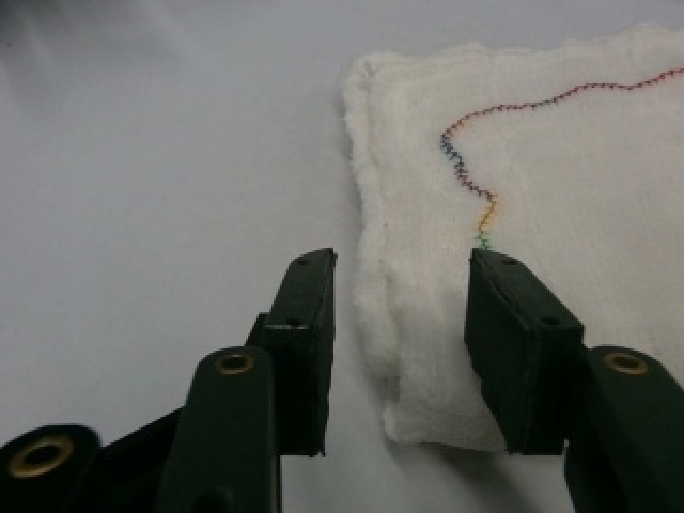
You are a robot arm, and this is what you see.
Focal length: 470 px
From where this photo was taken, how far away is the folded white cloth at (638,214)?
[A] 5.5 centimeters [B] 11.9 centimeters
B
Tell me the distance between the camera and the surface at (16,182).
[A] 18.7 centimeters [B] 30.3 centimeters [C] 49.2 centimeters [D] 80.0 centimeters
A
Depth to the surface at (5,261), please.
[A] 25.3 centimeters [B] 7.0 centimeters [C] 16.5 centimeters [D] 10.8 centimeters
C
